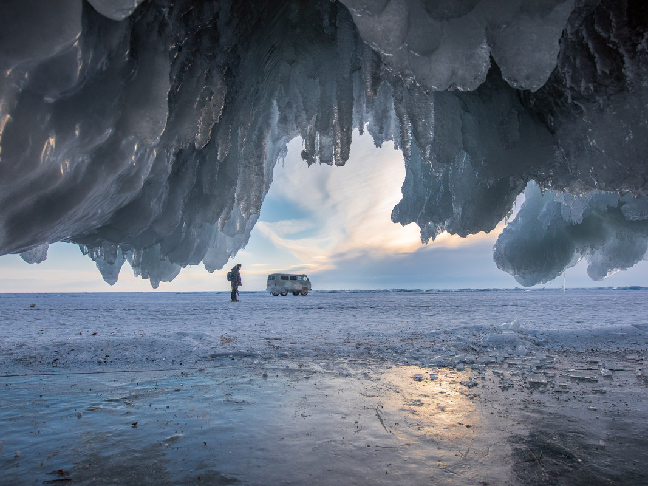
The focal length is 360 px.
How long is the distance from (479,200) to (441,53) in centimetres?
424

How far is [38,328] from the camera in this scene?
7363mm

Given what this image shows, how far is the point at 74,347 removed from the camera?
4.94 metres

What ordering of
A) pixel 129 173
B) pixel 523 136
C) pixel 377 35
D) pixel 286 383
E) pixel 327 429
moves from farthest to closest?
pixel 523 136 > pixel 129 173 > pixel 286 383 > pixel 377 35 > pixel 327 429

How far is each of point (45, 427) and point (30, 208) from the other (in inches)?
65.8

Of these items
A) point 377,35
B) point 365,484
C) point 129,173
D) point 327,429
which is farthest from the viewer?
point 129,173

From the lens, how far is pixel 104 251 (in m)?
7.88

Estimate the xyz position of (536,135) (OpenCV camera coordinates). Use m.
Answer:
(2.85, -1.44, 4.73)

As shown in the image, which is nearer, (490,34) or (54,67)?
(54,67)

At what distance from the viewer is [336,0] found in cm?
386

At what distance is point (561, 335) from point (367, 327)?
11.7ft

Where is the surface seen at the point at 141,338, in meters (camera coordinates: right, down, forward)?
(-2.80, 1.46, 5.50)

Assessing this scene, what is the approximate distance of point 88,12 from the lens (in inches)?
96.0

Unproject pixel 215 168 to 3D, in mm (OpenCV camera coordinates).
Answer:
(-1679, -1156, 5555)

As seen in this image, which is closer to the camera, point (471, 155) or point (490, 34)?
point (490, 34)

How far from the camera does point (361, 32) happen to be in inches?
99.0

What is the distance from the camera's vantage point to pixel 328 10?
398cm

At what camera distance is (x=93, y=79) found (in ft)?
8.81

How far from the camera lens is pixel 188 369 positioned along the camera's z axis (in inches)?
149

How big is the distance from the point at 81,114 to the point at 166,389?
2.26 metres

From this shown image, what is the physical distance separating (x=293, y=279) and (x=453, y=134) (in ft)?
67.8

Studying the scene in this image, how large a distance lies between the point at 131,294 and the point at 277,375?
4549cm

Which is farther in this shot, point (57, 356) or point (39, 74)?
point (57, 356)
